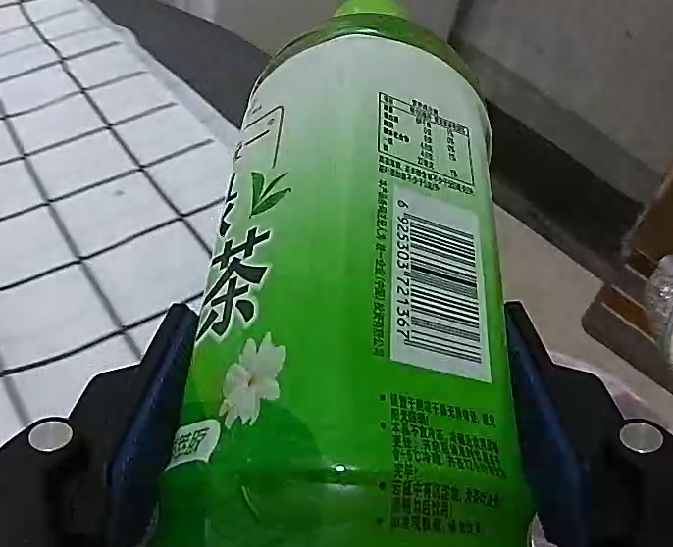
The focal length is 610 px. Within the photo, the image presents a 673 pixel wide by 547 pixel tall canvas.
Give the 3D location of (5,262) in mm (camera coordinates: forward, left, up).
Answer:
(214, 130, 0)

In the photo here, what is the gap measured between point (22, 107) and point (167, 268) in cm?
14.4

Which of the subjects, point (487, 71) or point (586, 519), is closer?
point (586, 519)

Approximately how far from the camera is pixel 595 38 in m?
0.841

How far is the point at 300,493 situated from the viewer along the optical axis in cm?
7.6

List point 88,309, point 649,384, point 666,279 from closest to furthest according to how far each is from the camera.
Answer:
point 88,309 < point 666,279 < point 649,384

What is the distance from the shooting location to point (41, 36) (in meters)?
0.340

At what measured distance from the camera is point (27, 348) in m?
0.191

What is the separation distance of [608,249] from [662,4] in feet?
1.465

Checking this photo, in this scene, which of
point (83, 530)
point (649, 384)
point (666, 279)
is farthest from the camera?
point (649, 384)

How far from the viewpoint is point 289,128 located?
0.398ft

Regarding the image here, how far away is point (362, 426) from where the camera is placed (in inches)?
3.24

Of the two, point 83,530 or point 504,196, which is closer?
point 83,530

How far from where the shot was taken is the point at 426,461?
81 mm

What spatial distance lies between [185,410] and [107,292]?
0.133m

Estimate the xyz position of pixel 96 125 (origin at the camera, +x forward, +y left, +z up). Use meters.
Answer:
(0.282, 0.122, 0.071)

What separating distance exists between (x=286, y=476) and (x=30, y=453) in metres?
0.036

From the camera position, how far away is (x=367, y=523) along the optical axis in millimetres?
74

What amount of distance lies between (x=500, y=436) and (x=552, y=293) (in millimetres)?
909

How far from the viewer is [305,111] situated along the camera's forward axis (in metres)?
0.122

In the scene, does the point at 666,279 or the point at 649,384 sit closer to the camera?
the point at 666,279

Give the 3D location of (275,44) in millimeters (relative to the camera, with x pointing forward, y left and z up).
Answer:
(635, 69, 252)

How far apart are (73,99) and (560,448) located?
299 mm
